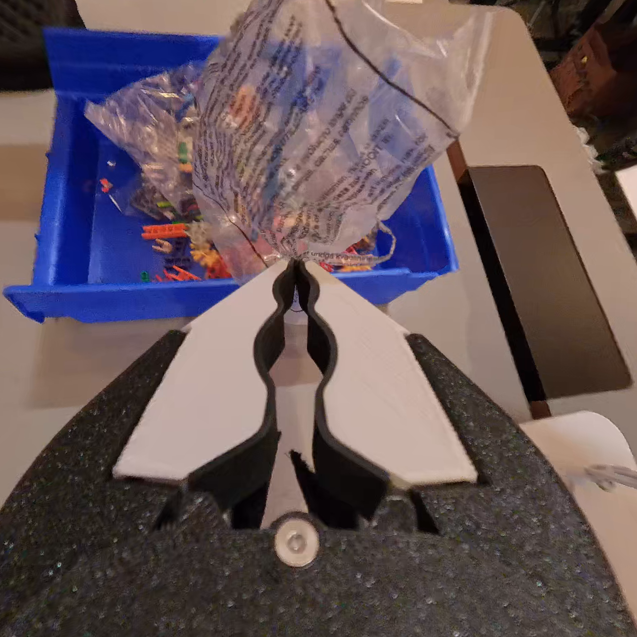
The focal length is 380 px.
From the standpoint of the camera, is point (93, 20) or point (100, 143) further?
point (93, 20)

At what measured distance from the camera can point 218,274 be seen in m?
0.322

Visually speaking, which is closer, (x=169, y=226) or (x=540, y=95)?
(x=169, y=226)

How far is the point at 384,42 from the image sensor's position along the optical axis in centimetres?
10.0

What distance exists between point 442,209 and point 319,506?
0.238 metres

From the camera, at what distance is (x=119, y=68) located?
0.291m

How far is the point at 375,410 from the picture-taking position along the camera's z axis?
0.077 meters

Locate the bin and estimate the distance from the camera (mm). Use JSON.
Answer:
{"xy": [68, 151], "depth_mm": 290}

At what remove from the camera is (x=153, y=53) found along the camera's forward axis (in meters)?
0.286

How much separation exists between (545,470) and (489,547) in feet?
0.062

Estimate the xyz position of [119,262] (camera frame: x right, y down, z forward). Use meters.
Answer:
(-0.176, -0.051, 0.321)

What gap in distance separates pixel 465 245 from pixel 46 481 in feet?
1.305

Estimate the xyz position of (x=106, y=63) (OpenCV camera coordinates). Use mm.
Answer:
(-173, -207, 288)

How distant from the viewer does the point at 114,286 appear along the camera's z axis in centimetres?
21.5

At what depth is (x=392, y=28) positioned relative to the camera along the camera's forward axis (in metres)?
0.113

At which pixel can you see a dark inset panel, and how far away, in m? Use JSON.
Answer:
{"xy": [542, 278], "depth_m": 0.397}

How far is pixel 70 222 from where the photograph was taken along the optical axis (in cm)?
28.9

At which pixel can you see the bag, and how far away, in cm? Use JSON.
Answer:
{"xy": [312, 101], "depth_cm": 11.5}

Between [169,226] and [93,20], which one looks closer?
[169,226]

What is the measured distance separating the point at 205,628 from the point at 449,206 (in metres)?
0.420
